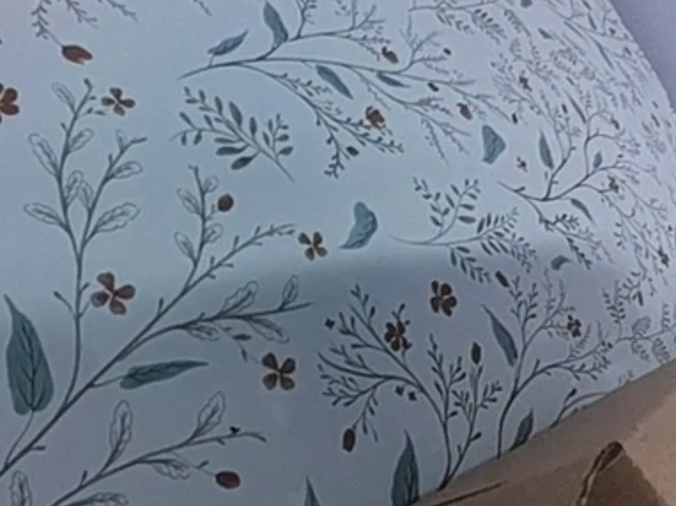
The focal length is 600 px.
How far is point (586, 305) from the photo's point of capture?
0.339 metres

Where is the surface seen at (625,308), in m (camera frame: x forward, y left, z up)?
(0.367, -0.190, -0.036)

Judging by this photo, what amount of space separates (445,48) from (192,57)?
18.2 cm

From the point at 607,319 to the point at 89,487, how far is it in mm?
308

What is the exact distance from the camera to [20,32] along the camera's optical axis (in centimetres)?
19.5

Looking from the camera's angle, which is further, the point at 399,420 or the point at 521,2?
the point at 521,2

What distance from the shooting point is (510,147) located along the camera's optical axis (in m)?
0.356

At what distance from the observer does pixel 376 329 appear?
9.34 inches

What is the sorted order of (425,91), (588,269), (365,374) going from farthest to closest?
(588,269)
(425,91)
(365,374)

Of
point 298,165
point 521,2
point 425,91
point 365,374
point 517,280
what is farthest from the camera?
point 521,2

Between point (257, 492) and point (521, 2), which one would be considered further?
point (521, 2)

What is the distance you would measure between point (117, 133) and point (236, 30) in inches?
3.45

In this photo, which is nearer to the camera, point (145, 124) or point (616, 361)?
point (145, 124)

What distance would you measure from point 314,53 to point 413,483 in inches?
7.88

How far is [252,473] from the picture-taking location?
0.183 metres

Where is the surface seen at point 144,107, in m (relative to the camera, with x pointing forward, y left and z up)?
(0.215, 0.072, 0.055)

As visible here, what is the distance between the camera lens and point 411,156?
0.294 metres

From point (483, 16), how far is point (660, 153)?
10.15 inches

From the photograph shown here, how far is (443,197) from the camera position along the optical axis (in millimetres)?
296

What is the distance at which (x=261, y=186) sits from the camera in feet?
0.760

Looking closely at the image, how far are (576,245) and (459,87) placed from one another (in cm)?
12.0

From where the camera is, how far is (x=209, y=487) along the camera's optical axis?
174mm

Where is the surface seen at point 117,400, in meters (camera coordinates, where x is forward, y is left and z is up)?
(0.168, 0.065, -0.044)
